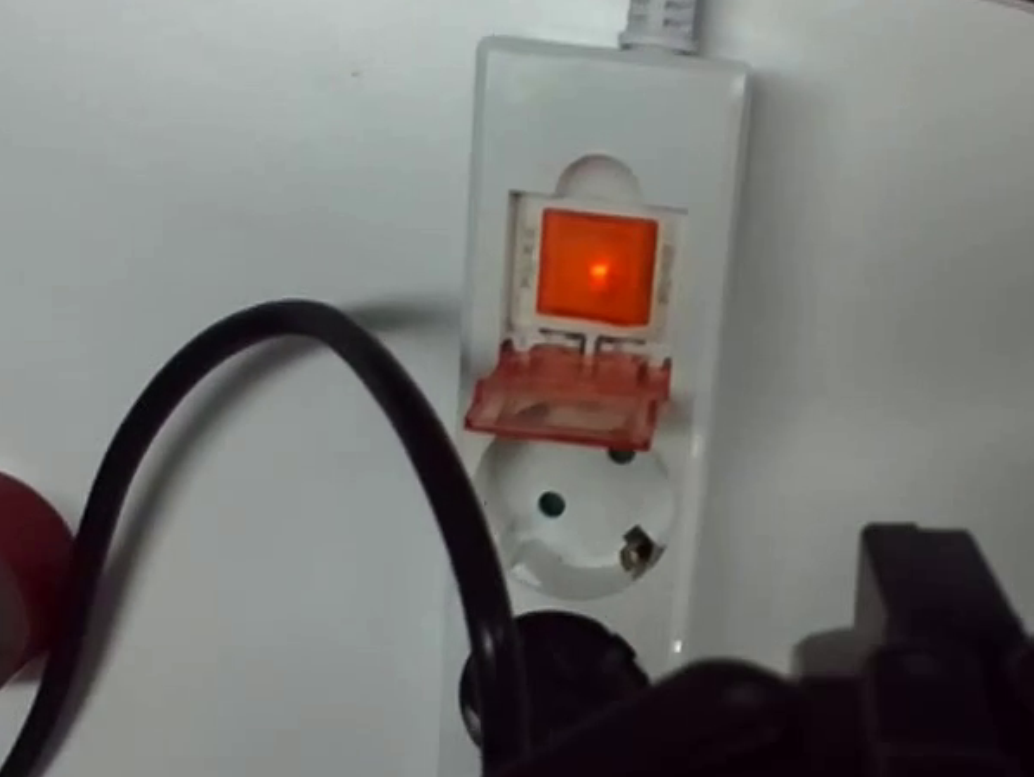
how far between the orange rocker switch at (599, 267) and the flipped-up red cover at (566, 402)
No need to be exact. ~1 inch
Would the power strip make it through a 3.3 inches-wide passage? yes
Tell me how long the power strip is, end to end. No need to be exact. ~4 inches
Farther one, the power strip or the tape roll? the tape roll
